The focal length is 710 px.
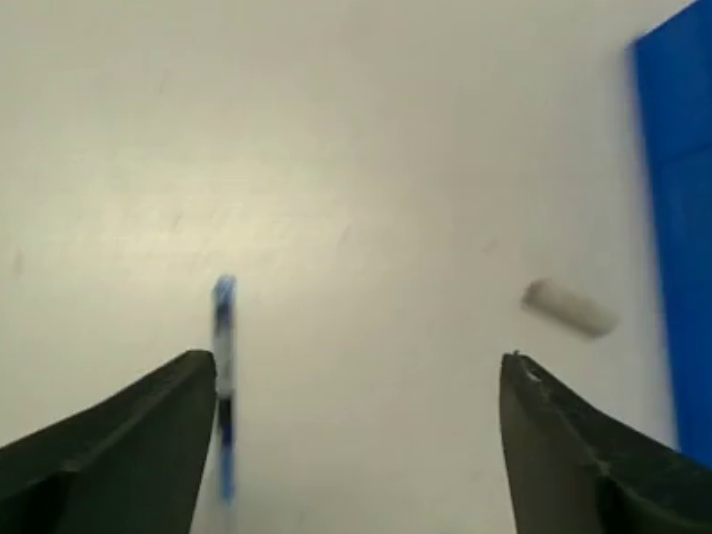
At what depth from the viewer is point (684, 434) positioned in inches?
17.05

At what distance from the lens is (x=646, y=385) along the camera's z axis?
436 mm

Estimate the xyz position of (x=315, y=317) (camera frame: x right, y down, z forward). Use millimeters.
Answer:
(-22, 28, 385)

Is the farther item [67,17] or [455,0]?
[455,0]

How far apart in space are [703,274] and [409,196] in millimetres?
181

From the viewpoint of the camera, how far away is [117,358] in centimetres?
35.6

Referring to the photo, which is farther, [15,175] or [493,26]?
[493,26]

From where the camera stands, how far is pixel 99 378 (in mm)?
352

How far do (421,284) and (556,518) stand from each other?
30.8 cm

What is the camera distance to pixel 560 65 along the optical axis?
0.45 metres

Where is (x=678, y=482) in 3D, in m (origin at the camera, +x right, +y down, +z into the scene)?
(0.036, 0.024, 0.077)

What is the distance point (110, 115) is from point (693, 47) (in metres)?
0.33

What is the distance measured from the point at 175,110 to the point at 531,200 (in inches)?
8.39

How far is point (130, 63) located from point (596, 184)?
11.17 inches

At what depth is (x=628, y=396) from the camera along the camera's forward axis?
432 mm

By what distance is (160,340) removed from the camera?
362 millimetres

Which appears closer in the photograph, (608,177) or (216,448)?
(216,448)

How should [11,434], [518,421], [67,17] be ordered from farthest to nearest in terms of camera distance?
[67,17] > [11,434] > [518,421]

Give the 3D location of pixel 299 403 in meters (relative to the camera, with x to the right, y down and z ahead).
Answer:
(-0.030, 0.073, 0.377)

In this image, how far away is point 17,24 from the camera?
0.36 m

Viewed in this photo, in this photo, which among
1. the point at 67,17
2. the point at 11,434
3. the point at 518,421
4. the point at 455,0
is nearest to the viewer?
the point at 518,421

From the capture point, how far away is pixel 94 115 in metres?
0.37

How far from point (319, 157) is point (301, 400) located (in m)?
0.13
